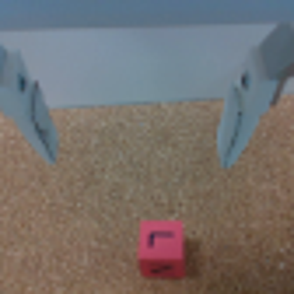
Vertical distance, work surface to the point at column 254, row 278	0.0 inches.
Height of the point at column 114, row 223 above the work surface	0.0 inches.
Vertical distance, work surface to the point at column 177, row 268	0.8 inches.
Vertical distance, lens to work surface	12.0 inches.
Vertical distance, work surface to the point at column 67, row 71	1.7 inches.
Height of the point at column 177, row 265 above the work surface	0.9 inches.
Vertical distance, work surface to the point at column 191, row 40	2.8 inches.
